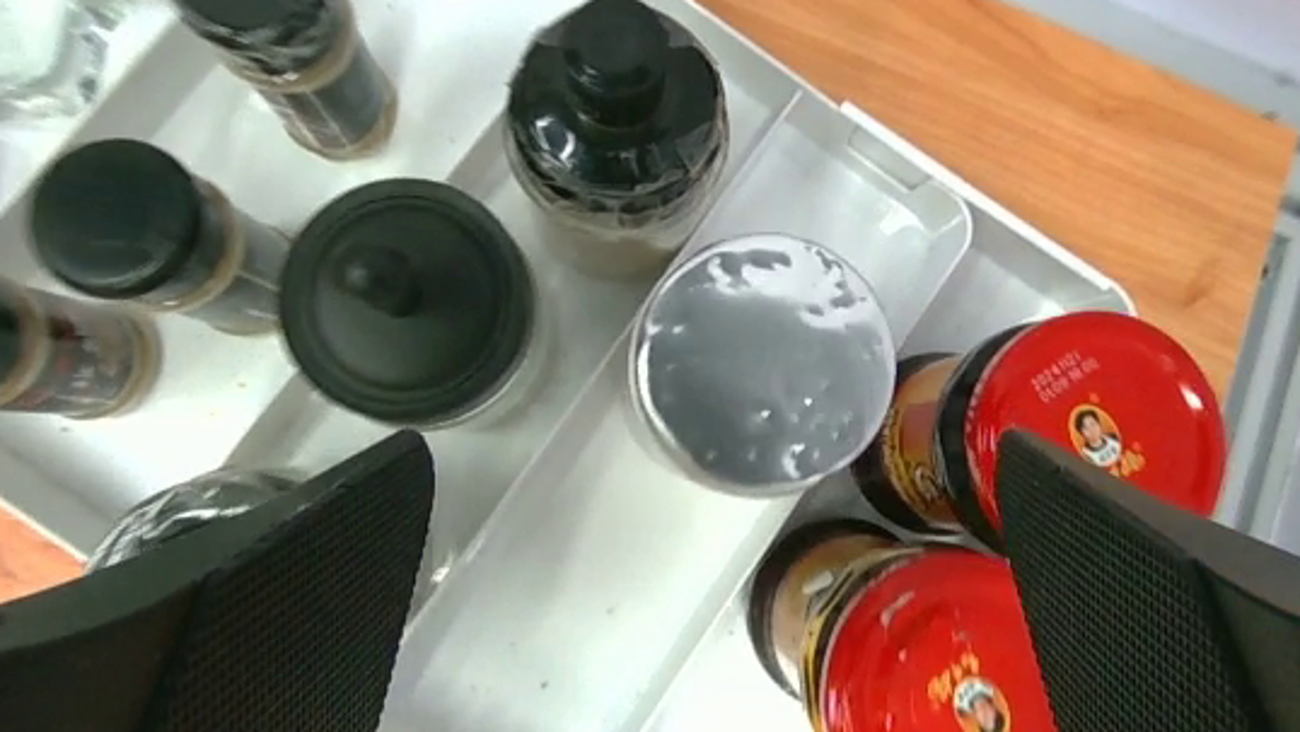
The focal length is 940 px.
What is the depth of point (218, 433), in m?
0.325
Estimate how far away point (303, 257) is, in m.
0.232
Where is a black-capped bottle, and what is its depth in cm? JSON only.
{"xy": [617, 105], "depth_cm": 22.6}
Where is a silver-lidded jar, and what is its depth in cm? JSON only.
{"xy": [762, 341], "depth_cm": 20.1}
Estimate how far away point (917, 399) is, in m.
0.289
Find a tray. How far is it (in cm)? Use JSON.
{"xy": [583, 716], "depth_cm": 33.0}
